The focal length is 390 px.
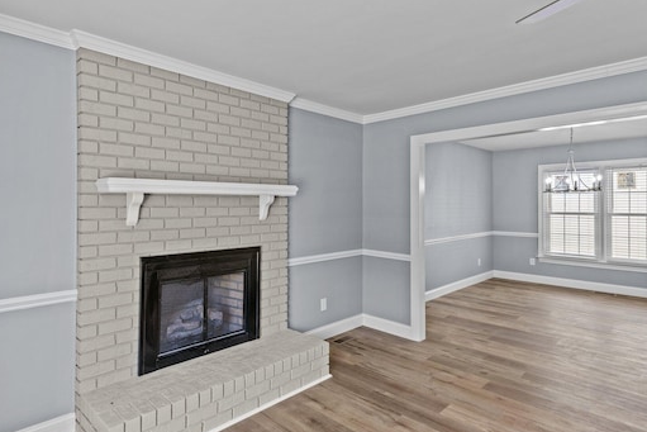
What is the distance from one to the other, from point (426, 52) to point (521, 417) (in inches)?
104

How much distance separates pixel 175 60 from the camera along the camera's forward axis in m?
2.88

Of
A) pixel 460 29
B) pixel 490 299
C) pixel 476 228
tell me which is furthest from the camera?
pixel 476 228

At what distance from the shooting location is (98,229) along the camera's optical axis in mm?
2594

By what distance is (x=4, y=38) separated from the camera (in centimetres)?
231

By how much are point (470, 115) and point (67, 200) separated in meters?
3.40

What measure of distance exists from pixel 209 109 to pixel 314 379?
2.36 metres

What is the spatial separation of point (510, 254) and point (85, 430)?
7.08 meters

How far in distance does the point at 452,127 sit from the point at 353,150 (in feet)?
3.84

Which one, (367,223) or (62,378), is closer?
(62,378)

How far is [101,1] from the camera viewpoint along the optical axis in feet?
6.76

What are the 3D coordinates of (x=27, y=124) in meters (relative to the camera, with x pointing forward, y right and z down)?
(2.40, -1.78, -0.55)

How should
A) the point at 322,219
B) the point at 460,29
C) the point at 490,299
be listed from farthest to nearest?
the point at 490,299 → the point at 322,219 → the point at 460,29

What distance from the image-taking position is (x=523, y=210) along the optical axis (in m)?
7.26

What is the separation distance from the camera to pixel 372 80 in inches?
131

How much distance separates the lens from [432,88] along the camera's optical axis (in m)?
3.52

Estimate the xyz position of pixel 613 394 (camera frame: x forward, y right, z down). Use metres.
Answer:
(3.04, 2.25, 1.38)

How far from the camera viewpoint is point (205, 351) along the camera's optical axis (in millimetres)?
3135

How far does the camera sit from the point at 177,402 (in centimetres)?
248

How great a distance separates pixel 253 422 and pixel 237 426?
11 cm

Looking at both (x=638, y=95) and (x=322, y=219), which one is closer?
(x=638, y=95)

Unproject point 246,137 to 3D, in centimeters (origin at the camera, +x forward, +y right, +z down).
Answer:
(343, -67, -69)

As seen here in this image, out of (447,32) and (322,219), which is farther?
(322,219)
